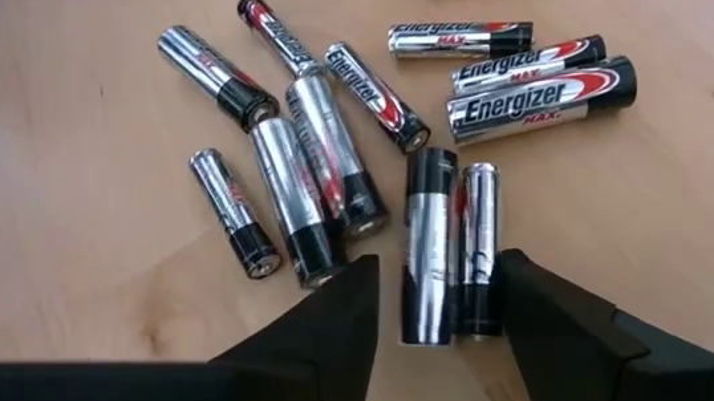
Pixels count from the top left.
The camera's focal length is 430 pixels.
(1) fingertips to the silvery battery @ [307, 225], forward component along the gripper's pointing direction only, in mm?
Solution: 6 mm
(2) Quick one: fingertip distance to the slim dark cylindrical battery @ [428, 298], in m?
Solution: 0.012 m
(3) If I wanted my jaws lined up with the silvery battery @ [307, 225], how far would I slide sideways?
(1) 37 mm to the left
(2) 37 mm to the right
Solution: (1)
